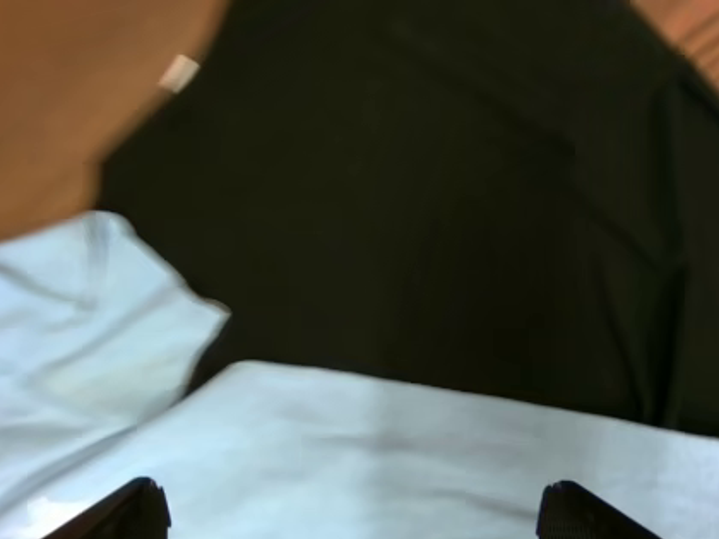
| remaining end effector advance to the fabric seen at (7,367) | 25 cm |
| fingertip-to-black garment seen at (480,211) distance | 28 cm |
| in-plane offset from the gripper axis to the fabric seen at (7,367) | left 24 cm; down 12 cm |
